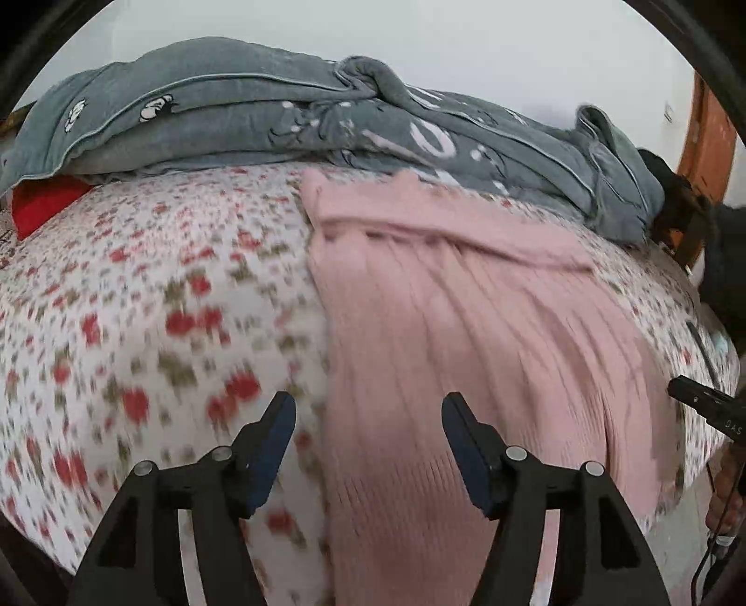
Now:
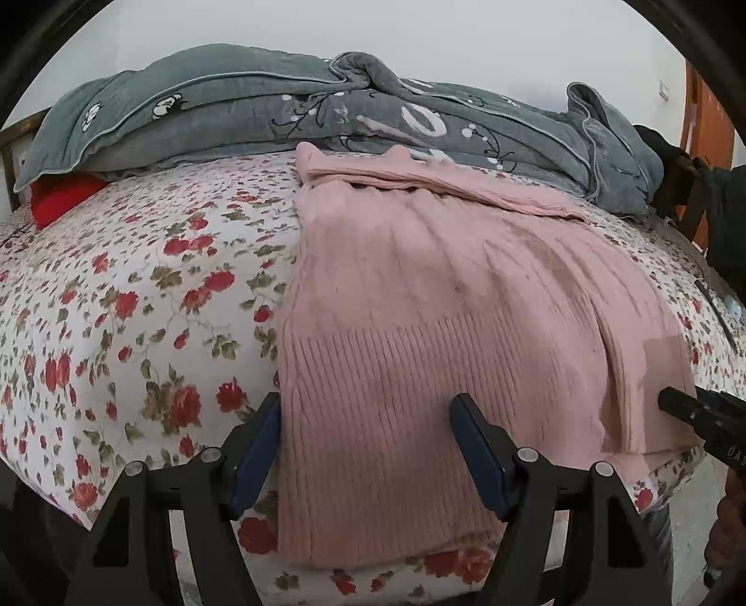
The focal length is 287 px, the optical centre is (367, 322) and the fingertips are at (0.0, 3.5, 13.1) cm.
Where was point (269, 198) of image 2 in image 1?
[275, 244]
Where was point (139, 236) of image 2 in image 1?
[131, 293]
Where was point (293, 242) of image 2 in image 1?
[313, 327]
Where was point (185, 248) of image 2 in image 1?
[191, 327]
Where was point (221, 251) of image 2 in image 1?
[234, 338]
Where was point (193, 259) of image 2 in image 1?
[203, 347]
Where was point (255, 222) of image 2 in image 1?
[266, 287]
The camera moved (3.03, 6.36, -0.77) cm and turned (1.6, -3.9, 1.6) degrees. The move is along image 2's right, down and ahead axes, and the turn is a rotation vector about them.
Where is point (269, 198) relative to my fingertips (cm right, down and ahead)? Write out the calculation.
Match in image 1: (275, 244)
Lens distortion: too large to triangulate
Depth ≈ 25.0 cm
Right of the camera ≈ -9.5 cm
Down from the camera ≈ -12.1 cm
From the fingertips = (right, down, depth) − fingertips = (-9.5, -12.1, 25.0) − (0.0, 3.5, 13.1) = (-9.5, -15.6, 11.9) cm
Between the fingers? no
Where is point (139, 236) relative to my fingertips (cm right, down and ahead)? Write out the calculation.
Match in image 1: (131, 293)
Lens distortion: too large to triangulate
Depth ≈ 18.4 cm
Right of the camera ≈ -20.1 cm
Down from the camera ≈ -7.6 cm
From the fingertips = (right, down, depth) − fingertips = (-20.1, -7.6, 18.4) − (0.0, 3.5, 13.1) = (-20.1, -11.1, 5.3) cm
Between the fingers? no
